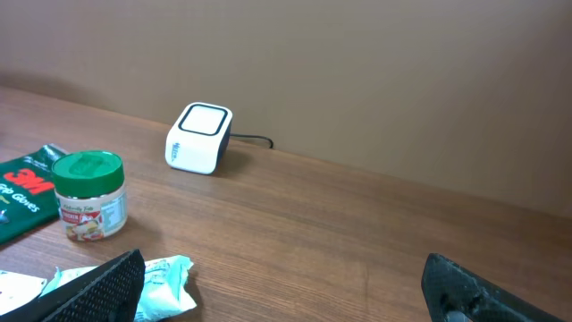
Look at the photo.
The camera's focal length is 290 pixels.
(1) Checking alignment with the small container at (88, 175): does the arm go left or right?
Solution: left
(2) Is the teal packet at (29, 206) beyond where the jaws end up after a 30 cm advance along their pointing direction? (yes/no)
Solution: No.
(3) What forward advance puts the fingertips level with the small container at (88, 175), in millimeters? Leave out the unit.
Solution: 188
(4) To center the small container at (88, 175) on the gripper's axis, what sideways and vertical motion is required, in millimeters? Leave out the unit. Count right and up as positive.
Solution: [-201, -66]
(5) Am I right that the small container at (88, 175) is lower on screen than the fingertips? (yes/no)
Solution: No.
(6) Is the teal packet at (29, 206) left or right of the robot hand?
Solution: left
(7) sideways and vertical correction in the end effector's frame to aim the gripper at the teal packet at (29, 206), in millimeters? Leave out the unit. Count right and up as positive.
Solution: [-297, -116]
